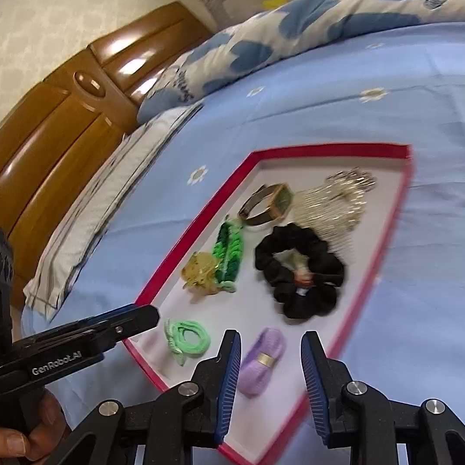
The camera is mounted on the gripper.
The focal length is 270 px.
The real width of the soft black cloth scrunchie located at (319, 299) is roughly 5.0 cm.
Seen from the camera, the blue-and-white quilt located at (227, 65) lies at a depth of 66.3 cm.
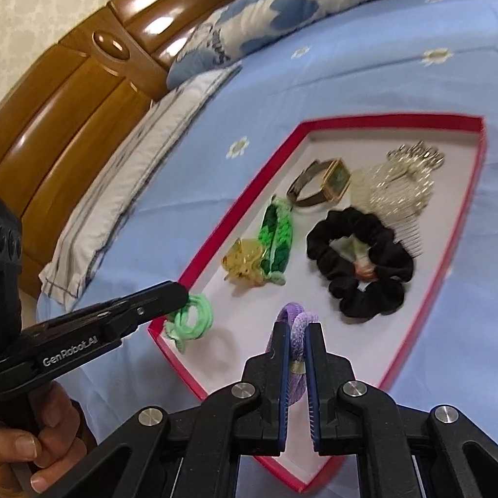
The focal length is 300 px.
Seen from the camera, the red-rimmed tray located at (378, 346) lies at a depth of 17.3 cm.
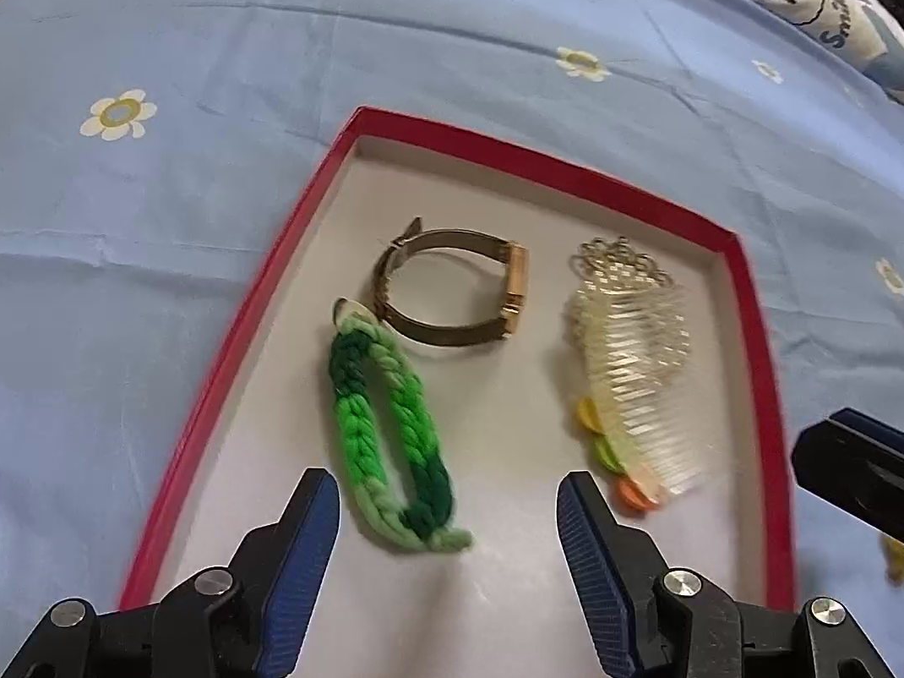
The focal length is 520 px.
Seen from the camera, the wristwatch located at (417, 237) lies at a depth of 21.6 cm.
